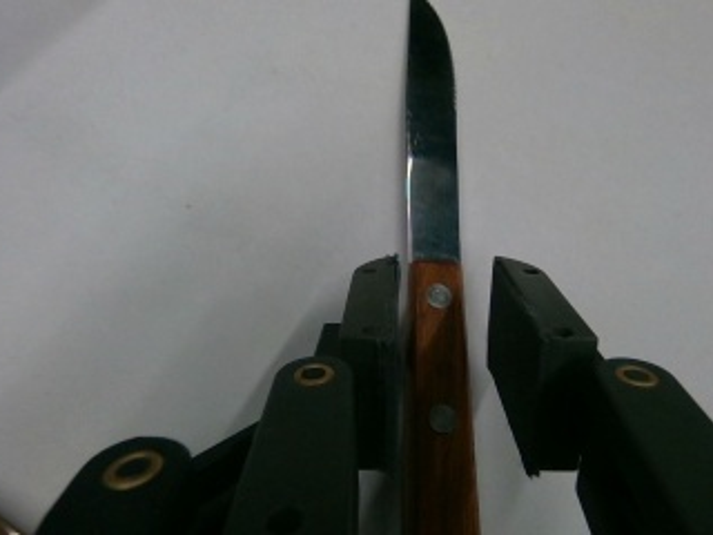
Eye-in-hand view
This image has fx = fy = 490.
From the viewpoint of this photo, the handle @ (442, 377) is 8.8 centimeters away.
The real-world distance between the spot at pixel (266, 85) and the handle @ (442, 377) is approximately 10.4 centimeters.
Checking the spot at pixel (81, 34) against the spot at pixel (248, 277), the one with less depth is the spot at pixel (248, 277).
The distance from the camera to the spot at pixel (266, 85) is 14.8 centimeters.
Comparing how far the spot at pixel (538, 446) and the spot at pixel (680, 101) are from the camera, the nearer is the spot at pixel (538, 446).
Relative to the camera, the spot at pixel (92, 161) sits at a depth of 13.6 centimeters.
